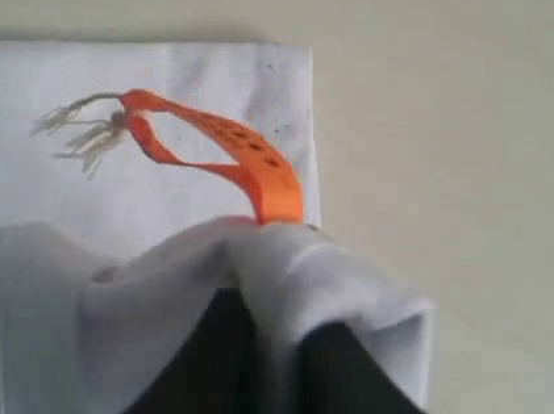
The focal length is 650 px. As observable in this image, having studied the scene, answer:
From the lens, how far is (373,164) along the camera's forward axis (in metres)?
0.26

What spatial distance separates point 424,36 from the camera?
284 mm

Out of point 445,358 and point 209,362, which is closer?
point 209,362

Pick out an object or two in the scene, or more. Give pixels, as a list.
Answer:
- orange tag (274,184)

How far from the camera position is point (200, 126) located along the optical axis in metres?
0.25

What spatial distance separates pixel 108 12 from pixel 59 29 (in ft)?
0.07

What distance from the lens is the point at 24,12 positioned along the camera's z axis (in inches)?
9.62

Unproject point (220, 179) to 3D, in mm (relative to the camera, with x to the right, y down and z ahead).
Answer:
(-22, -11, 251)

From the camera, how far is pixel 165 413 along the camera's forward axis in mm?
78

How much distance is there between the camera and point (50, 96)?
23.9cm

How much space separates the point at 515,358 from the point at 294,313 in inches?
7.53

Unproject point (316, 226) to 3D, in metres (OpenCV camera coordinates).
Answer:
(0.015, 0.008, 0.253)

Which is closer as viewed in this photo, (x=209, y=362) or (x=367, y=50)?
(x=209, y=362)

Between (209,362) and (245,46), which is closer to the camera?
(209,362)

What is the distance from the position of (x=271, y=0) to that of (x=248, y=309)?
0.632 feet

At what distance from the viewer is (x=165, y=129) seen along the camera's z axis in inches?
9.77

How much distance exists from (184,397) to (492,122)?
233 mm

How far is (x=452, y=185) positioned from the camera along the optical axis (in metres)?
0.27
